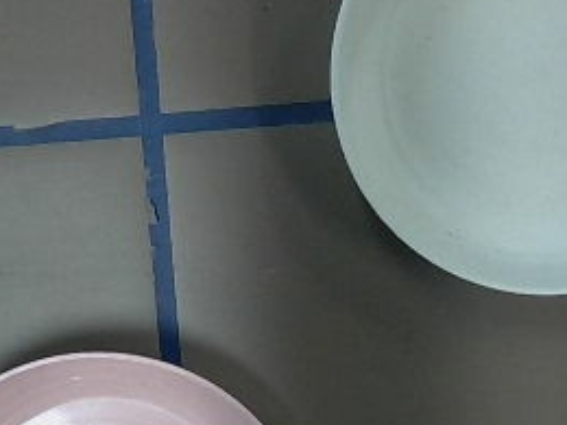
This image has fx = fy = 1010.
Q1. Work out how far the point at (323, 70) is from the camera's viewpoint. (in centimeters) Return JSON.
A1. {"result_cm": 48.2}

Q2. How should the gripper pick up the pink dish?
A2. Grip it gently by the rim and keep it level as it is lifted.

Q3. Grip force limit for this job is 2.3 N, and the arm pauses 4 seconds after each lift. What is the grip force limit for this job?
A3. 2.3 N

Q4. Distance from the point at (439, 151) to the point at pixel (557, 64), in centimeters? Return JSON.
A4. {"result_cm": 6.7}

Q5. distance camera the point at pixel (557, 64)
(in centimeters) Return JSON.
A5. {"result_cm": 48.2}

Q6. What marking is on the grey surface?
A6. Strips of blue tape with some ragged edges cross each other on the surface.

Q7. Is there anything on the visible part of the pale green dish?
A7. No, the part of the pale green dish in view looks empty.

